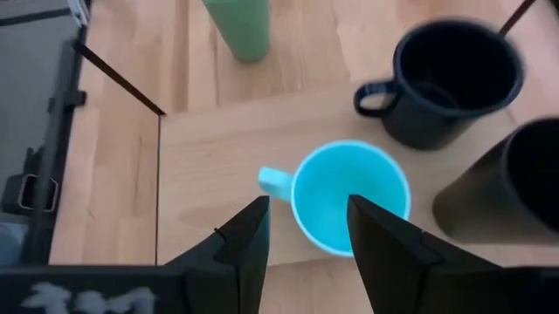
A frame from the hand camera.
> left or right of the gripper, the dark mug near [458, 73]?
right
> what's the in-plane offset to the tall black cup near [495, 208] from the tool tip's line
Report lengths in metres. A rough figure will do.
0.12 to the right / 0.03 down
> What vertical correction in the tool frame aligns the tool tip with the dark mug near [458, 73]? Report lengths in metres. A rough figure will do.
0.04 up
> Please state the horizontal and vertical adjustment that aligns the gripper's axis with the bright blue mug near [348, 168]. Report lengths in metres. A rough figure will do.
0.05 to the right / 0.04 down
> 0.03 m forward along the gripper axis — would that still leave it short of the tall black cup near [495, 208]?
yes
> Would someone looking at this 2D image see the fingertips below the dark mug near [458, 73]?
yes
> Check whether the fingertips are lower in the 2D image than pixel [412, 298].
no
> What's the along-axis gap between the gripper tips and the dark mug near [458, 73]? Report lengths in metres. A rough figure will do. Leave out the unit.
0.21
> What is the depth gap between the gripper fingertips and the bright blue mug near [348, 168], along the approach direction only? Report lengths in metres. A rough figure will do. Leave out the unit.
0.13
